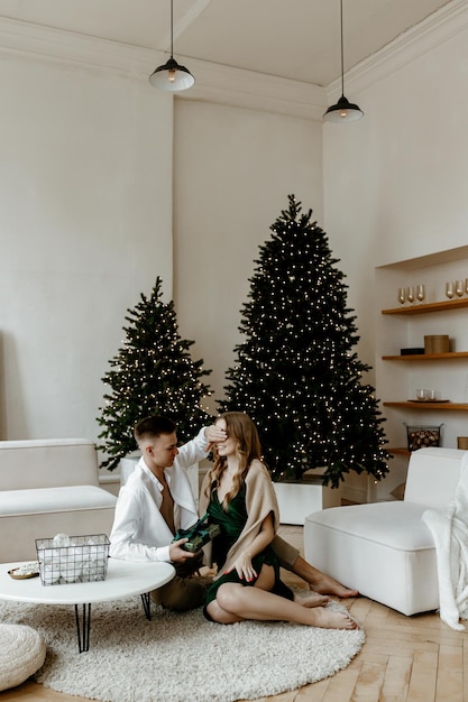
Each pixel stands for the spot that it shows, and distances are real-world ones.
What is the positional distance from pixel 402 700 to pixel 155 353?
3.65m

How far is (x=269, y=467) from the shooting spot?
559 centimetres

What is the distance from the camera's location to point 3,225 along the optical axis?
6.09 metres

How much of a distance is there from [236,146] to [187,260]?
132 centimetres

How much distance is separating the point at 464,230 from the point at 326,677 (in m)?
4.04

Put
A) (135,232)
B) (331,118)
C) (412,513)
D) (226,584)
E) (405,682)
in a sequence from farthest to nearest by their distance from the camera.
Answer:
(135,232), (331,118), (412,513), (226,584), (405,682)

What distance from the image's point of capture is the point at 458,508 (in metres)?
3.57

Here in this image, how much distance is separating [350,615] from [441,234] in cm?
359

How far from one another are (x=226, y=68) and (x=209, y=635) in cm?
556

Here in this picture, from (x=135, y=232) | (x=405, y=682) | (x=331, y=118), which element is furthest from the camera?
(x=135, y=232)

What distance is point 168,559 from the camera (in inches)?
121

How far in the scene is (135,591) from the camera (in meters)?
2.74

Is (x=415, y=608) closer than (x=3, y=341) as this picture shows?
Yes

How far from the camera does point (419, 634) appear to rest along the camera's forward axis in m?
3.19

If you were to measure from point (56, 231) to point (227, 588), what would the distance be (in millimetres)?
4088

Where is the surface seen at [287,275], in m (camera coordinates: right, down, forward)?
(0.45, -0.63, 5.83)

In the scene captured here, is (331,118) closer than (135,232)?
Yes

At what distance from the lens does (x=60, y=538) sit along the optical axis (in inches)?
116

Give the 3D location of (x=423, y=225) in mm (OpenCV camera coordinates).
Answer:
(1657, -1093, 6137)

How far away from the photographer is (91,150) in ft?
21.2

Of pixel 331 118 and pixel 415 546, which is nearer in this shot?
pixel 415 546

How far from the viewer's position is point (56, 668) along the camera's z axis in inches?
109

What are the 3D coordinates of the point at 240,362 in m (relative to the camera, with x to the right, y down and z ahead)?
(0.06, 0.10, 5.88)
